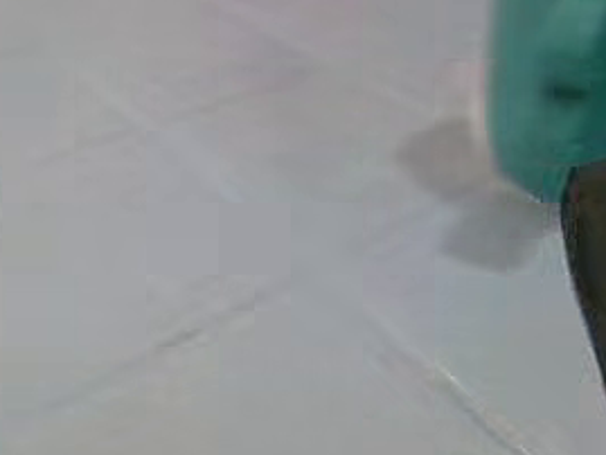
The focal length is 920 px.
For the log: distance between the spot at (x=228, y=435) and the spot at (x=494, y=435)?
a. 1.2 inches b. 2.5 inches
b

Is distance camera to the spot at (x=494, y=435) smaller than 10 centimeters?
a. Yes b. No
b

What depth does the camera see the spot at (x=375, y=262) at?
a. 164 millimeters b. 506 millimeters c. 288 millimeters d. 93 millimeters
c

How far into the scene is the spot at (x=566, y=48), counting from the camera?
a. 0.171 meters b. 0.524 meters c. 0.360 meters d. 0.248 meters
d

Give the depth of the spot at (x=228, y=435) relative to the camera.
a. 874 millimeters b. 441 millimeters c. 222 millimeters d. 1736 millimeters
c

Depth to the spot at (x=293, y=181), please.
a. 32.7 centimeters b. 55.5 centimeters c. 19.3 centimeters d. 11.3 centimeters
a

